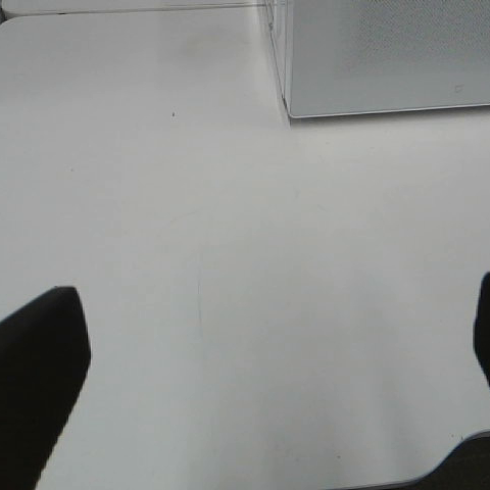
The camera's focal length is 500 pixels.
Right or left: which way to slide the gripper toward the microwave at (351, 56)? right
How far forward, along the gripper's axis, is the microwave from the tips of the jaws? 0.397m
In the end effector frame, what up/down move lines me up with the microwave? 0.050m up
